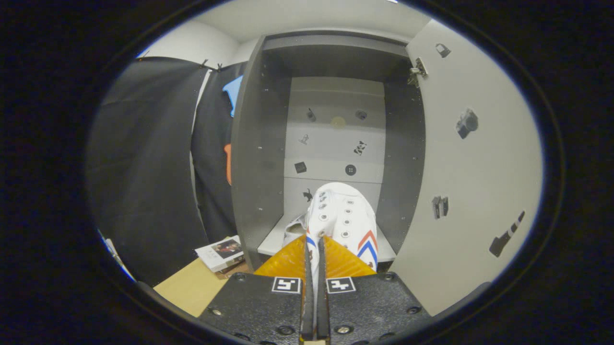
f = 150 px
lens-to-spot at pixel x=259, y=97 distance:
30.4 centimetres
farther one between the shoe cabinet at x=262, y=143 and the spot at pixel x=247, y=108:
the shoe cabinet at x=262, y=143
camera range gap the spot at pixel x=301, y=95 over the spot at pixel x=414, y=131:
21.0 centimetres
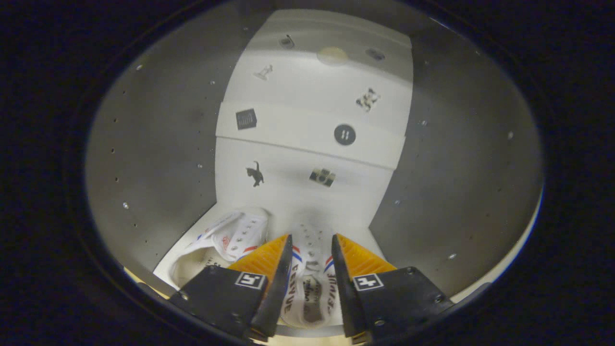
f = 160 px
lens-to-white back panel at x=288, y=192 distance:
26.6 centimetres
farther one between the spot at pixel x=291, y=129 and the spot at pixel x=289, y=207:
the spot at pixel x=289, y=207
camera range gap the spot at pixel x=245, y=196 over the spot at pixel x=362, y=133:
3.7 centimetres
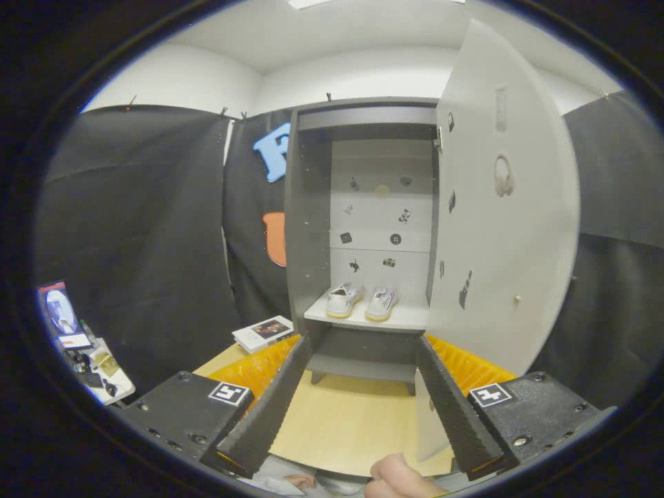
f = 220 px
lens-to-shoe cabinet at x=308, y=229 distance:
63.6 centimetres
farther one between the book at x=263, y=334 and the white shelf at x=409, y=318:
the book
